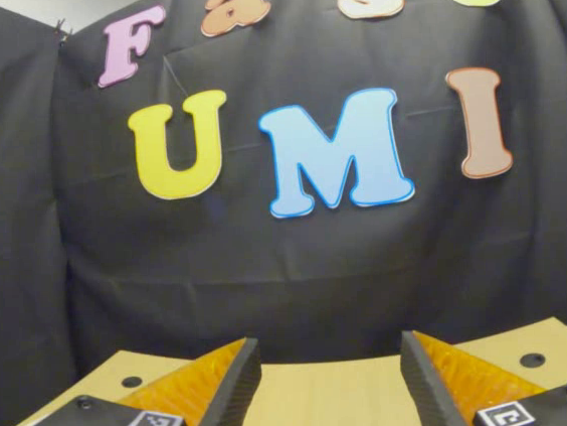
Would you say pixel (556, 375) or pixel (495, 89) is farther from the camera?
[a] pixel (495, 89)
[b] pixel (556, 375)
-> a
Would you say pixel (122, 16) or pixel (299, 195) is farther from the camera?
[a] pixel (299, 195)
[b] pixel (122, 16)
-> b
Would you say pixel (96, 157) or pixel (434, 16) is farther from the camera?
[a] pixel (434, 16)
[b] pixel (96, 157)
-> b
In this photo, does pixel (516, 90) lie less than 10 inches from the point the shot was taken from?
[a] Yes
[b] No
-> b
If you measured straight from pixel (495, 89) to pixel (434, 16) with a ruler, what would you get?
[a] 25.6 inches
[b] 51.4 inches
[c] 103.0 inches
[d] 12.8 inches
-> d
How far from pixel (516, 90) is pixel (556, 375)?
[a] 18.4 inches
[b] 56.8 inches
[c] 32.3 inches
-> c
